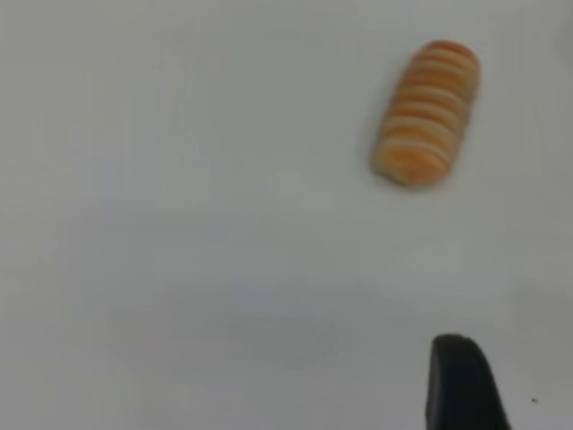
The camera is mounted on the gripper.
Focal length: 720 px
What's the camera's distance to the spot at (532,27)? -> Roughly 0.663 meters.
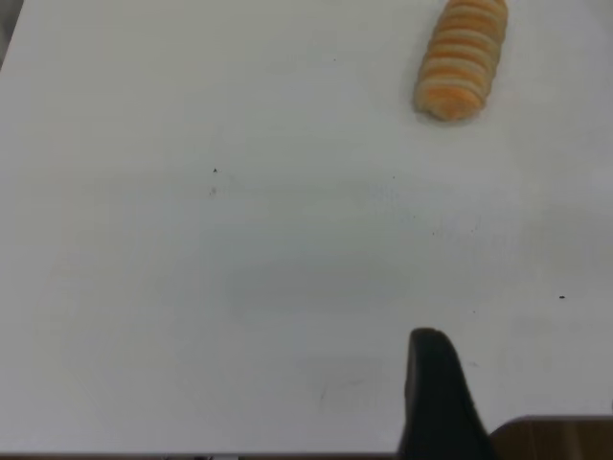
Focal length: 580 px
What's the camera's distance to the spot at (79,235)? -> Roughly 0.479 meters.
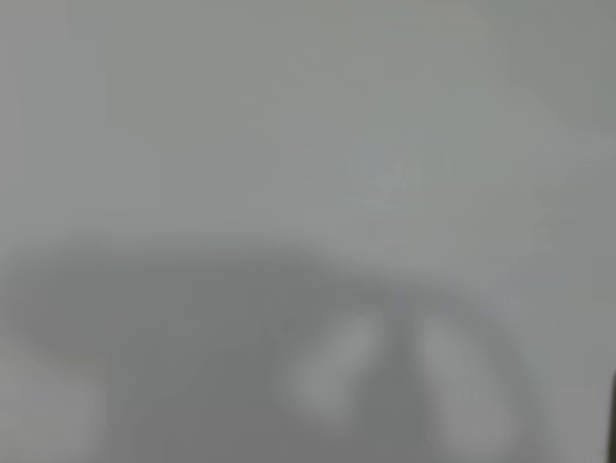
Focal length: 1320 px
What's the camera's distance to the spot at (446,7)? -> Roughly 0.404 meters.
